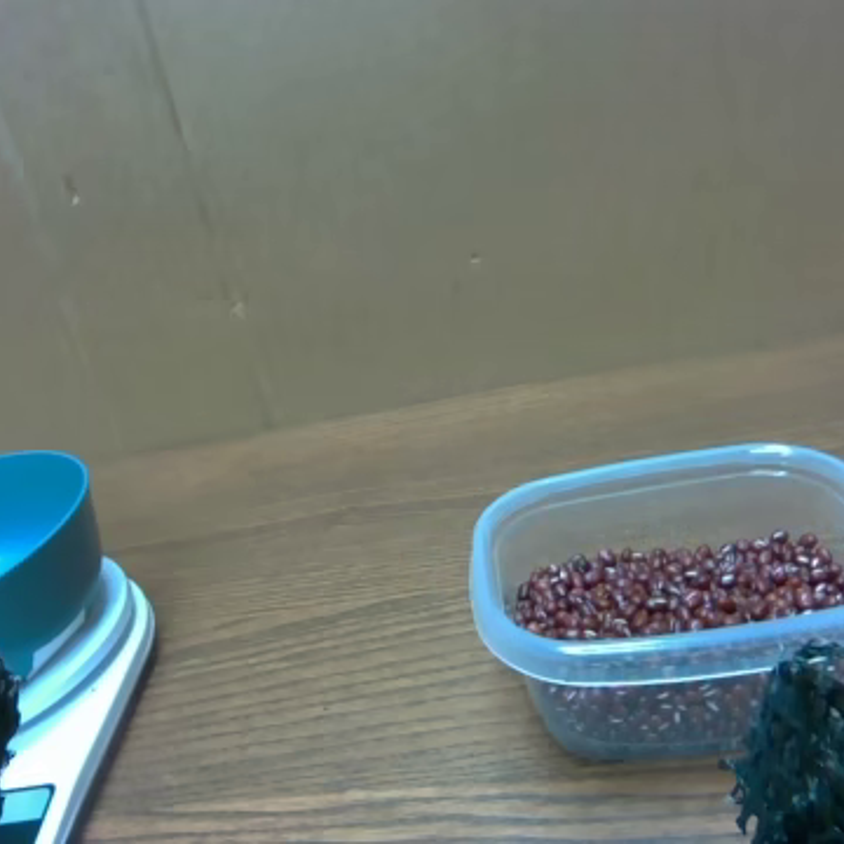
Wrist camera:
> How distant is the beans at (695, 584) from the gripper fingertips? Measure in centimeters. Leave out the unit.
25.8
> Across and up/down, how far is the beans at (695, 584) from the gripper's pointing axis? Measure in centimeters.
12.5 right, 12.4 down
